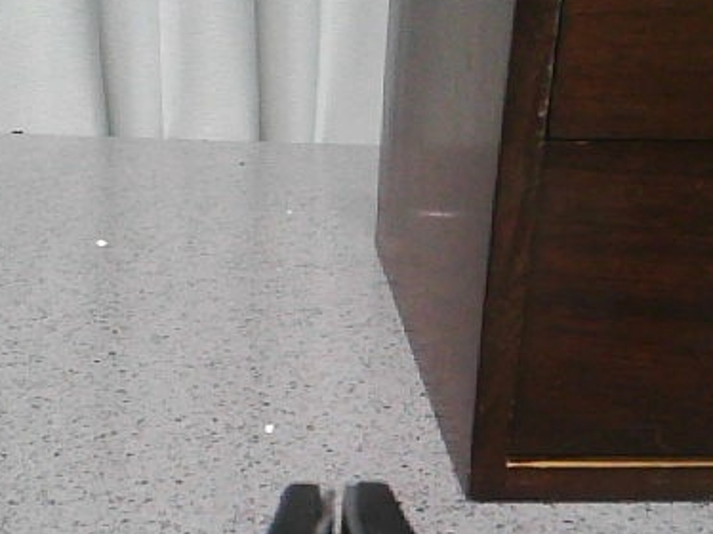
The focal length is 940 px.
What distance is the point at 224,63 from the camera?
72.8 centimetres

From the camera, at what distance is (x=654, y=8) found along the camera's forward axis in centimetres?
25.1

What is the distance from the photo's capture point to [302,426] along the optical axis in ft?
1.109

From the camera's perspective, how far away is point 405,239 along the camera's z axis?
0.422 m

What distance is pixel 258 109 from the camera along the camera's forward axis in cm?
74.9

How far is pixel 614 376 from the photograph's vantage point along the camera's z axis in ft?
0.940

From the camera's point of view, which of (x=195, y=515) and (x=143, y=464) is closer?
(x=195, y=515)

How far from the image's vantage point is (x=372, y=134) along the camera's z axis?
0.758 m

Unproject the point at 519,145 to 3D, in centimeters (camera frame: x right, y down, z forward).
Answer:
(4.5, -3.3, 26.0)

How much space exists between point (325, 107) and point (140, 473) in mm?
487

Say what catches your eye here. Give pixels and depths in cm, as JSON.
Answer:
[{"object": "drawer", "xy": [681, 18], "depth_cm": 25.2}]

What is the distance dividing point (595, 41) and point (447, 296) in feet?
0.350

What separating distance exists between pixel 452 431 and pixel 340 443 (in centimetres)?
4.0

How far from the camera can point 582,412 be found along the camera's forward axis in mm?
290

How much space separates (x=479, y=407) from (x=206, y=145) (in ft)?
1.628

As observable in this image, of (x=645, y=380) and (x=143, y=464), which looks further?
(x=143, y=464)

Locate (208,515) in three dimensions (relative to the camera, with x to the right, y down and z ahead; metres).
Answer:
(-0.045, 0.076, 0.284)

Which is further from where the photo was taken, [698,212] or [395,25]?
[395,25]
